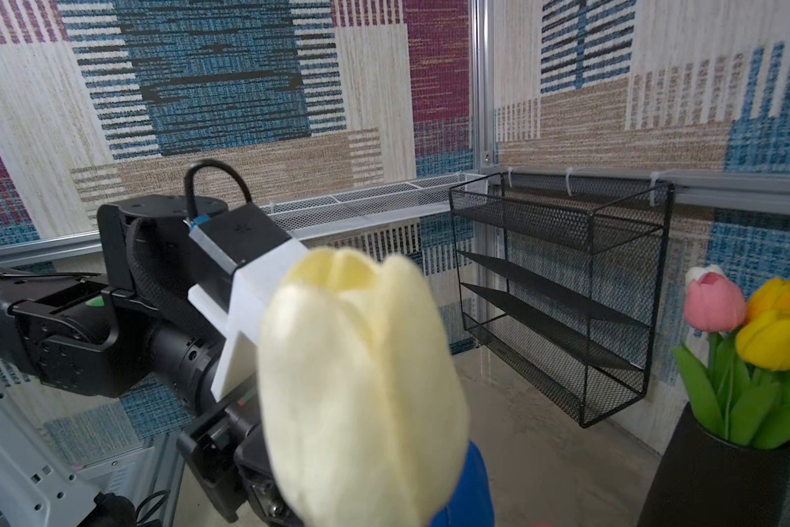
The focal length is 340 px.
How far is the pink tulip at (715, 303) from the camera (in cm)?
26.4
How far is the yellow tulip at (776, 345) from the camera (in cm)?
23.0
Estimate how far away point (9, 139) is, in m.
0.51
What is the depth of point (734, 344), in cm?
26.7
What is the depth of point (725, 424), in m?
0.29
